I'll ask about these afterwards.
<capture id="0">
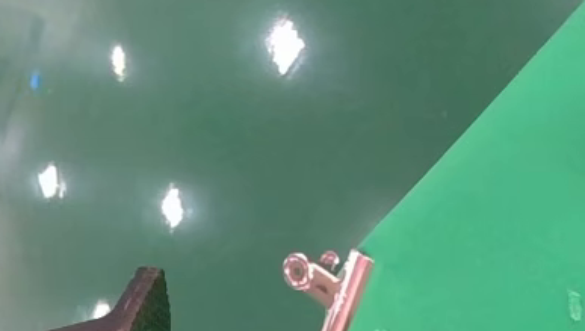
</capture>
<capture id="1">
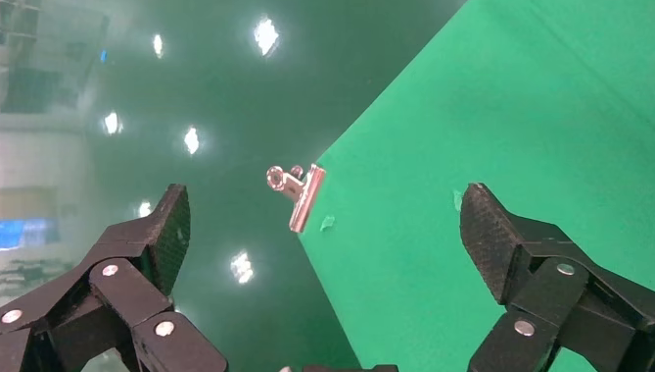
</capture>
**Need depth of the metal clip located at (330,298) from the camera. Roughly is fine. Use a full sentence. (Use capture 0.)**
In camera coordinates, the metal clip located at (330,298) has a depth of 0.46 m.

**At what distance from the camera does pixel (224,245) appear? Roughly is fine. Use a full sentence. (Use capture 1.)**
Measured from the camera, pixel (224,245) is 0.57 m away.

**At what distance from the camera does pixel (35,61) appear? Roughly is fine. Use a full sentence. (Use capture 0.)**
Pixel (35,61) appears at a camera distance of 0.89 m.

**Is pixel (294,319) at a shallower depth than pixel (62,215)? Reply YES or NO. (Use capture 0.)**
YES

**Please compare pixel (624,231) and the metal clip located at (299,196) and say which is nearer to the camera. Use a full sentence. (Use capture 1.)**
Between pixel (624,231) and the metal clip located at (299,196), the lens is nearest to pixel (624,231).

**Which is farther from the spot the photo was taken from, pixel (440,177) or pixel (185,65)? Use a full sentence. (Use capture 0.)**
Measured from the camera, the farther of pixel (440,177) and pixel (185,65) is pixel (185,65).

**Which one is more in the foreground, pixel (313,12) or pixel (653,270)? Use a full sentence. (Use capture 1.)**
Of the two, pixel (313,12) and pixel (653,270), the one nearest the camera is pixel (653,270).

